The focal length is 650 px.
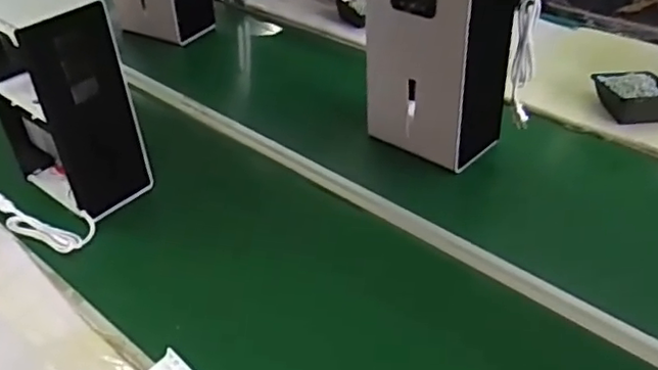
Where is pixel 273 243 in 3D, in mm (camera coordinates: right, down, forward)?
(-94, 99, 1094)

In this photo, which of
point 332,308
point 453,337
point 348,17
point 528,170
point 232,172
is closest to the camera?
point 453,337

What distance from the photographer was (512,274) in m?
1.03

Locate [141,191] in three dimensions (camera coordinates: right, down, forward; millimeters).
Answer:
(-325, 11, 1126)

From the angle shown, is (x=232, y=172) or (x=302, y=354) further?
(x=232, y=172)

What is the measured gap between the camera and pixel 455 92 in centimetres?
104.5

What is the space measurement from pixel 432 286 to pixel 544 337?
196mm

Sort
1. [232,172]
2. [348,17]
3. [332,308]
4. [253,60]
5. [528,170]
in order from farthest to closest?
[253,60], [348,17], [528,170], [232,172], [332,308]

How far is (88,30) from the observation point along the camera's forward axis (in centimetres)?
95.8

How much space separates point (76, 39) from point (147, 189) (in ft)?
0.95

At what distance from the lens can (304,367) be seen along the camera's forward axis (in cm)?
100.8

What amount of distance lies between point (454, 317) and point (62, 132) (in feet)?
2.13

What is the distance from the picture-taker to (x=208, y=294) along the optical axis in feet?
3.46

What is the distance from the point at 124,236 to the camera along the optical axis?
1071mm

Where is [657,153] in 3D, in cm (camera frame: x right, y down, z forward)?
(56.9, -5.4, 112.5)

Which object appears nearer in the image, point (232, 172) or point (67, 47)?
point (67, 47)

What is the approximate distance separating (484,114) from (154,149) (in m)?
0.58

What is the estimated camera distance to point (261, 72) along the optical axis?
6.174ft

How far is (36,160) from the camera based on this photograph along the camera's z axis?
1182 millimetres

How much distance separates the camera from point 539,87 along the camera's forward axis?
1272mm

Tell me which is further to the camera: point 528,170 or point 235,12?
point 235,12

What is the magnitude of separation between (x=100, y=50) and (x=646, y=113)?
955mm

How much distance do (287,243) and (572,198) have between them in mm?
642
